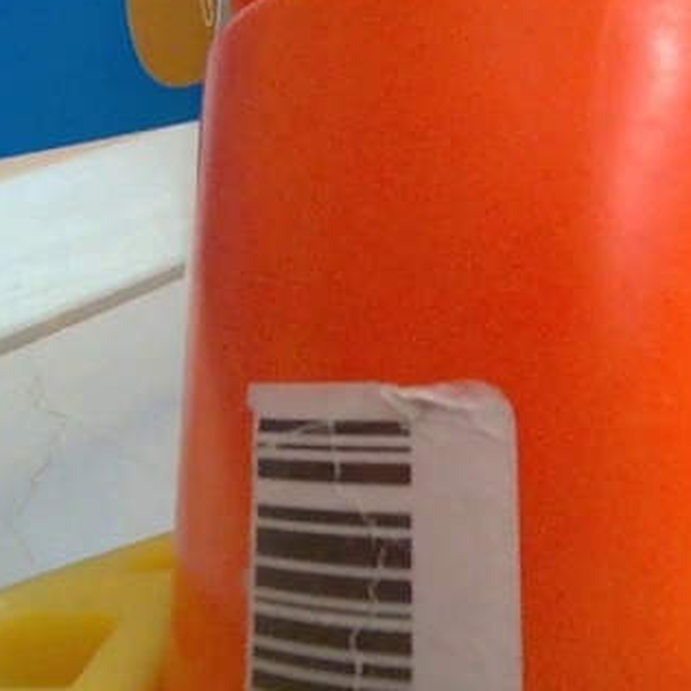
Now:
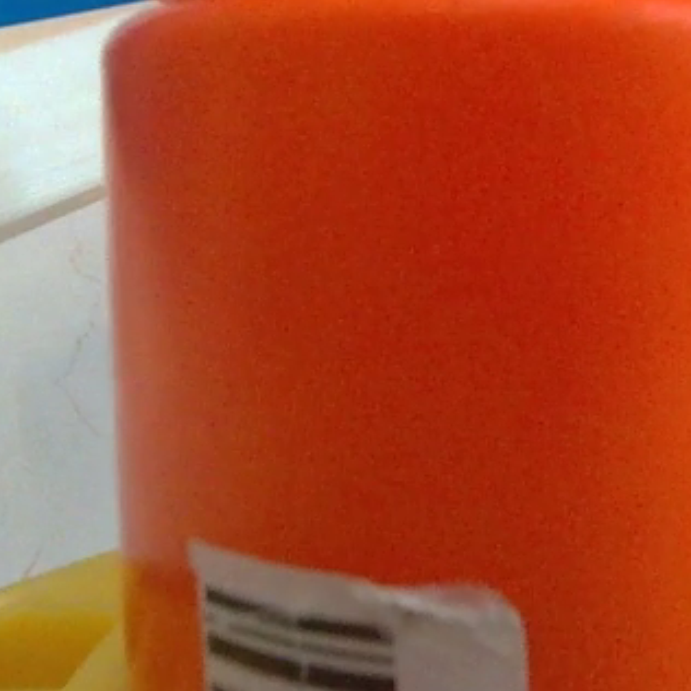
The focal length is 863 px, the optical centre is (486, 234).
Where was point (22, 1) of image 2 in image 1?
[1, 138]
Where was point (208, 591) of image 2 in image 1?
moved
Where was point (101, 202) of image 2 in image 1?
[62, 332]
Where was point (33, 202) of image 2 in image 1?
out of view
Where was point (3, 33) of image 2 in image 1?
out of view
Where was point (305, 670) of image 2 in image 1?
moved
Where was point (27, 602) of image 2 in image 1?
on the gripper
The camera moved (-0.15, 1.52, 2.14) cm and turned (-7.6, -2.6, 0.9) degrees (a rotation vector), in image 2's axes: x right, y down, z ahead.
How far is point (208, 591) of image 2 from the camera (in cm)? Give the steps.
In image 1: it moved, so can't triangulate
Depth by eye ≈ 5.3 cm
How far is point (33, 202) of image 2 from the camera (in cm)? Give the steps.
In image 1: out of view, so can't triangulate
Depth by eye ≈ 57.9 cm
